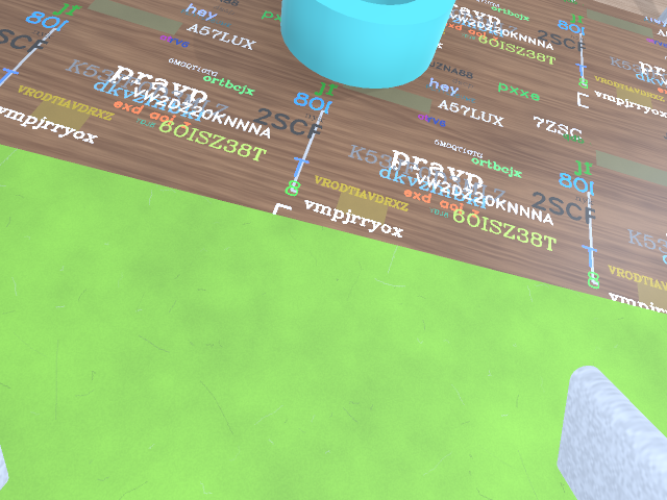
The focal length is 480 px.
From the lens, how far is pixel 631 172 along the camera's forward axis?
0.33 meters

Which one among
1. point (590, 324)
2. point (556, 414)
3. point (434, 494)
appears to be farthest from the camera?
point (590, 324)

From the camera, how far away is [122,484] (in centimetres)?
18.6

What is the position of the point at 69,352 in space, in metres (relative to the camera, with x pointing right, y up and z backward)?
(-0.114, -0.044, -0.208)

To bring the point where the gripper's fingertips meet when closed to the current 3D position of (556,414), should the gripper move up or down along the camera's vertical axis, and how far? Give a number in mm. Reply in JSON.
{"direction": "down", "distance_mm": 46}

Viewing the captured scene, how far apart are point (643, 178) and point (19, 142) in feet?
1.26

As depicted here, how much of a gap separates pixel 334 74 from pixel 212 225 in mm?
140

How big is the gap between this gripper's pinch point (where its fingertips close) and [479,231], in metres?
0.22

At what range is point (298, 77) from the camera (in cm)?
32.1

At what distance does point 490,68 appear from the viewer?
0.36 meters

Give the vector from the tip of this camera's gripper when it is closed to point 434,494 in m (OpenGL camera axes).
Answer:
(0.052, -0.070, -0.114)

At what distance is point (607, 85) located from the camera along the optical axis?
0.37m

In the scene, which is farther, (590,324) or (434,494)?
(590,324)

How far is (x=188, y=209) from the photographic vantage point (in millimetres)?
254

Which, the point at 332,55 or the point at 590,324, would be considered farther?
the point at 332,55

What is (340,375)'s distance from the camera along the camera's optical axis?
0.22 metres

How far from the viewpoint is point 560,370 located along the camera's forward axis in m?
0.24

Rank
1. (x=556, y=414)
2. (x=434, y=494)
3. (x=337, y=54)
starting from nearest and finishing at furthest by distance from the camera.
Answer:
(x=434, y=494)
(x=556, y=414)
(x=337, y=54)

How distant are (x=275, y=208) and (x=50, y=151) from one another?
0.12 metres

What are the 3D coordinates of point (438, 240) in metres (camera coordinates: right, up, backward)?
(0.059, 0.006, -0.271)

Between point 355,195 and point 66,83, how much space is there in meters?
0.18

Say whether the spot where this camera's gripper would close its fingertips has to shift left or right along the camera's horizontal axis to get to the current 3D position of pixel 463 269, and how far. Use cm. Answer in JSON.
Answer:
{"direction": "right", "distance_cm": 8.1}

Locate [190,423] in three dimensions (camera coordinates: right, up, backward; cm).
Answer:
(-6.0, -7.3, -20.1)

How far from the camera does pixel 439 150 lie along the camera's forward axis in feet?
1.01

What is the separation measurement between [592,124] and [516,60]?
0.08 metres

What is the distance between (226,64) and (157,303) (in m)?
0.17
